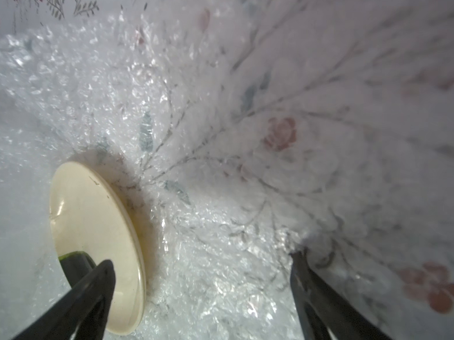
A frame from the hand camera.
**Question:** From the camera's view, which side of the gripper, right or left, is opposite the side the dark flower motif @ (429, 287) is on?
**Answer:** left

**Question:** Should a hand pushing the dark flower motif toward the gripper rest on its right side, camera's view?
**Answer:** yes

